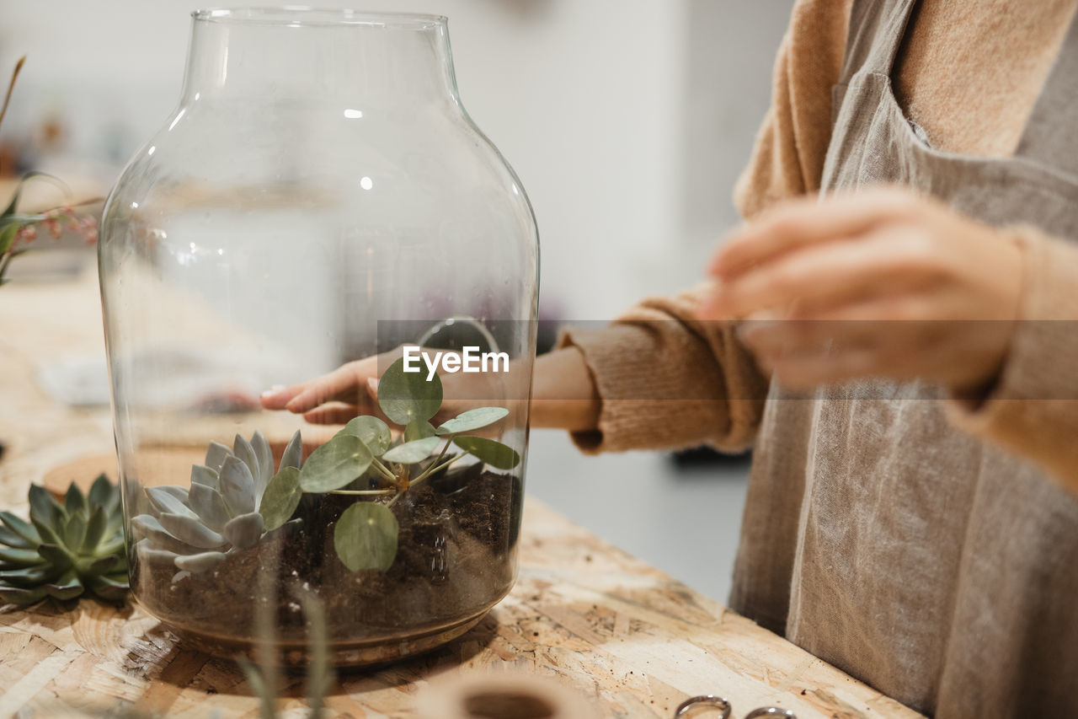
Estimate depth: point x=831, y=560.
a) 29 inches b) 20 inches
a
How far off is the glass terrarium from whoever took this picture?
a) 39 inches b) 27 inches
b
the depth at point x=193, y=176?
a) 18 inches b) 27 inches c) 40 inches
b
Tell me the distance from the viewpoint to point x=404, y=289.
a) 84 inches b) 47 inches c) 15 inches d) 27 inches
d
